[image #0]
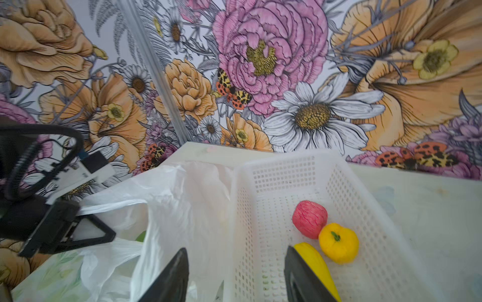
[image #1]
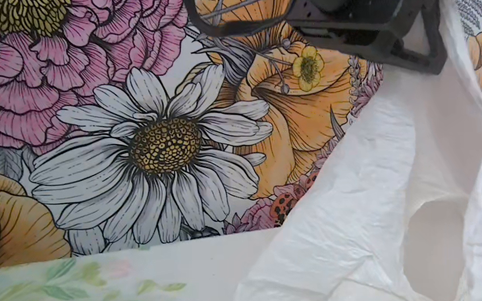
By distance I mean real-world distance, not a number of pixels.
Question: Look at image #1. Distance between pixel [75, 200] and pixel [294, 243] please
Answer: ~43.3 cm

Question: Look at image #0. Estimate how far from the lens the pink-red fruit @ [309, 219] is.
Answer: ~34.4 cm

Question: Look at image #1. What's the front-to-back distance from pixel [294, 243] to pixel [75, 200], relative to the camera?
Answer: ~34.7 cm

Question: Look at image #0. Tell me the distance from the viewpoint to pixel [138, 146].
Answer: ~73.1 cm

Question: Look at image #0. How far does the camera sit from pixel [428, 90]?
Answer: ~36.6 cm

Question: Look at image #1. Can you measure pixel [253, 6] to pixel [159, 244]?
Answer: ~37.7 cm

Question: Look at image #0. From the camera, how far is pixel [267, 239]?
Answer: ~39.2 cm

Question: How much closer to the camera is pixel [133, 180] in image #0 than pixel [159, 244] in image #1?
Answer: 37.0 cm

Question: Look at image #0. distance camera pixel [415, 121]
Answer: ~40.5 cm

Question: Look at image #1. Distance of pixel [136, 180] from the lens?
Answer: ~61.8 cm

